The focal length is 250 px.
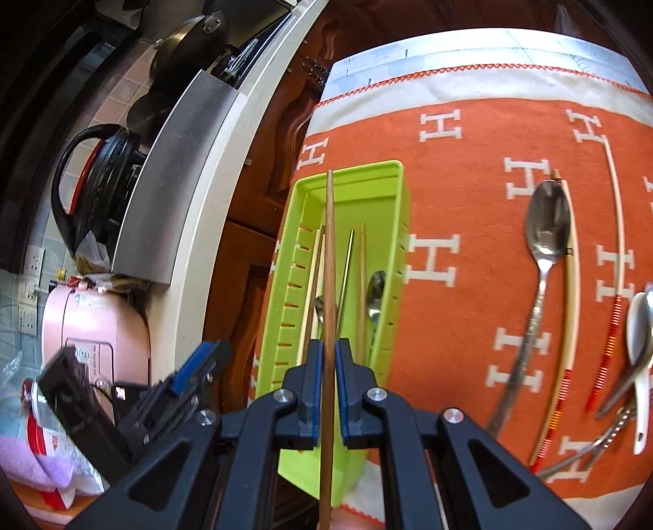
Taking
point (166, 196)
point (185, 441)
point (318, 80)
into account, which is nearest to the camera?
point (185, 441)

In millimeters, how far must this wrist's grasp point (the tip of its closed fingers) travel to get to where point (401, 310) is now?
99

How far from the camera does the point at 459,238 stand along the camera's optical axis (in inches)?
7.26

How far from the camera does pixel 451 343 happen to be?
17.4cm

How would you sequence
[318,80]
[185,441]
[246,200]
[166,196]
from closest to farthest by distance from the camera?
[185,441] → [166,196] → [246,200] → [318,80]

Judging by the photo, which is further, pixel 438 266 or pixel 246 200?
pixel 246 200

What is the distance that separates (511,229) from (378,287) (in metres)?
0.124

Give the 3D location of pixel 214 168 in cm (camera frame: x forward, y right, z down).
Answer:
(28.1, -14.9, -14.9)

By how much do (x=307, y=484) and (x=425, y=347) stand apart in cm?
17.0

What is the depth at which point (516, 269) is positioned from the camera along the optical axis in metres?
0.152

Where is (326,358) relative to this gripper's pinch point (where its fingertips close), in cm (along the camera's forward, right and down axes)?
(-1.3, -0.2, 0.1)

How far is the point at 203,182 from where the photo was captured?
0.961 feet

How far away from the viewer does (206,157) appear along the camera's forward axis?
12.39 inches

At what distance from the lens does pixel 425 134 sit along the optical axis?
0.216 meters

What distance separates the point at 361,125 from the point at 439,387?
303mm

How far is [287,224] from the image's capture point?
0.791 feet

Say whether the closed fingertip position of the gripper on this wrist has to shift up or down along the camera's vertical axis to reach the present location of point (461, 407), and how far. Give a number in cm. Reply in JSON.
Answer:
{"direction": "down", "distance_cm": 6.2}

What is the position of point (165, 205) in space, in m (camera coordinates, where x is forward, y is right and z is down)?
(0.276, -0.220, -0.103)

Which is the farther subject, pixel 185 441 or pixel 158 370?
pixel 158 370

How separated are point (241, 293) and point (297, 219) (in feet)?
0.546

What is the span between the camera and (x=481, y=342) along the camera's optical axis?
6.30 inches

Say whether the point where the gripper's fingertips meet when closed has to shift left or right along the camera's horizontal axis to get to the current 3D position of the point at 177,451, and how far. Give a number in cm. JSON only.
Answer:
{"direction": "left", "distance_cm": 4.4}

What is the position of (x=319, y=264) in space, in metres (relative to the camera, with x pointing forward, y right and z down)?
(0.260, -0.008, -0.017)

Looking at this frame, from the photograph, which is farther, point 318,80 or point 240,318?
point 318,80

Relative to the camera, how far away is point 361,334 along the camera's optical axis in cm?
22.1

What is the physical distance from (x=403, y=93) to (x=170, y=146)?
1.060 feet

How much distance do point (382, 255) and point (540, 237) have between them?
141 millimetres
